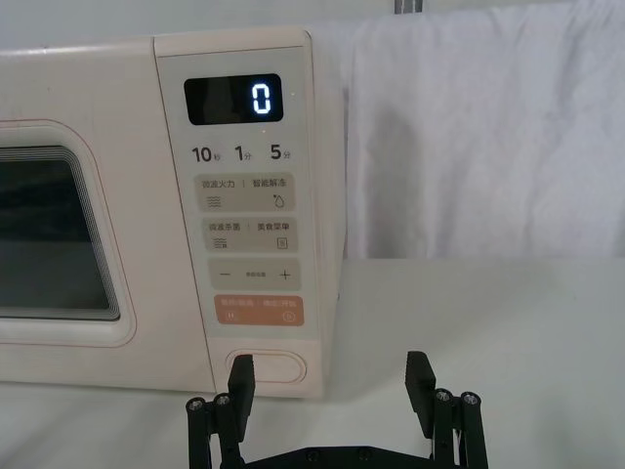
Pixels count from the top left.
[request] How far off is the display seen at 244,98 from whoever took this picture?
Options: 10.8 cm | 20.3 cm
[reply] 20.3 cm
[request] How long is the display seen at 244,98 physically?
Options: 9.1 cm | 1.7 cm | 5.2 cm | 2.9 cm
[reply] 5.2 cm
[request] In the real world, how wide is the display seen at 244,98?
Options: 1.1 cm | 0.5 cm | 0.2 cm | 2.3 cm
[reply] 2.3 cm
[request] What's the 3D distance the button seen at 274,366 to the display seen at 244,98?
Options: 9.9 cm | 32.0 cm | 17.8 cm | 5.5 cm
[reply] 17.8 cm
